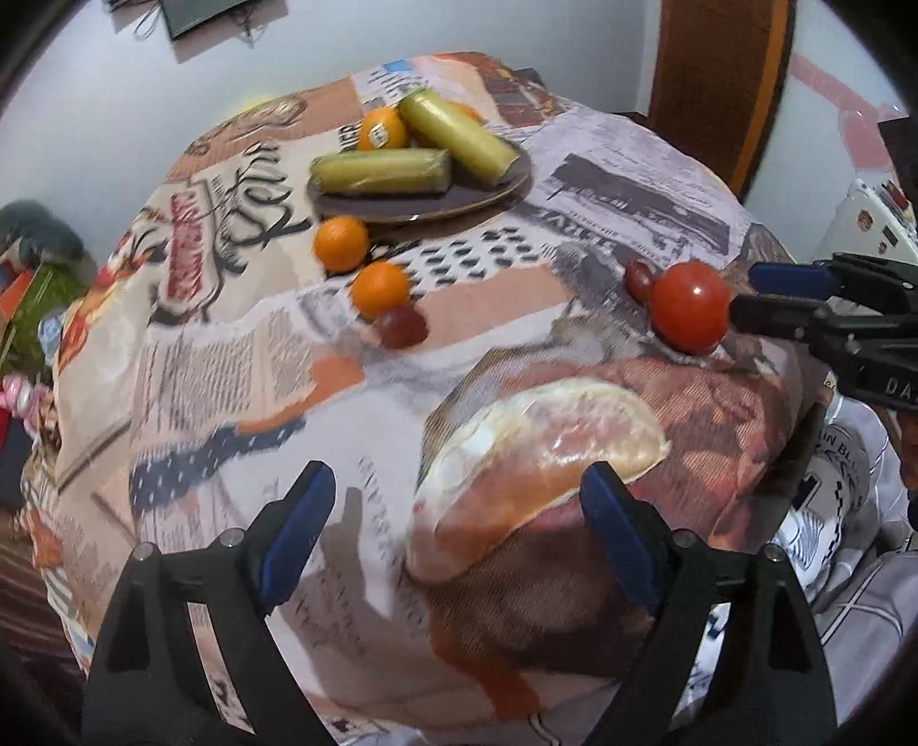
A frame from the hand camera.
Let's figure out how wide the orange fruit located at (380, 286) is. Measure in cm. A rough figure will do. 3 cm.
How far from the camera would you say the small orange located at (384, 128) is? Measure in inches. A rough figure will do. 9 in.
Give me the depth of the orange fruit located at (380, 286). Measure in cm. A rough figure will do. 18 cm.
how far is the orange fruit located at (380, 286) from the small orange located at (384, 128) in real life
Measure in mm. 168 mm.
